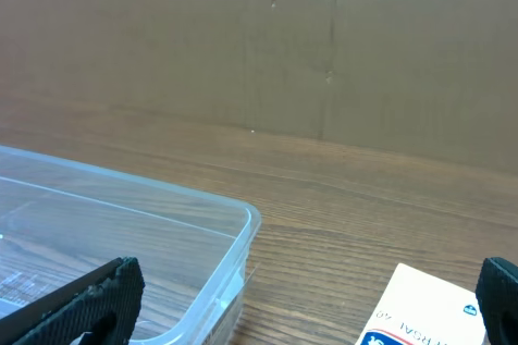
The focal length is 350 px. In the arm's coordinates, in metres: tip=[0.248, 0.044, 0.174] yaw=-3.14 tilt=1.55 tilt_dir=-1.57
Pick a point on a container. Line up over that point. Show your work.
Container: pixel (60, 214)
Going straight down, the gripper lands: below the image
Offset right in the image ≈ -0.229 m
Offset up in the image ≈ 0.205 m
Image right, in the arm's axes = (cos(yaw), sin(yaw)) = (cos(-3.14), sin(-3.14)) = (-1.000, -0.002)
Image up, in the arm's axes = (-sin(yaw), cos(yaw)) = (0.002, -1.000)
Move = offset right × image right + offset up × image up = -0.229 × (-1.000, -0.002) + 0.205 × (0.002, -1.000) = (0.229, -0.205) m
New position = tip + move = (0.248, 0.044) + (0.229, -0.205) = (0.477, -0.161) m
Length of the move = √(0.229² + (-0.205)²) = 0.307 m
Lined up before moving (within 0.02 m)? 0.307 ≥ 0.02, so no
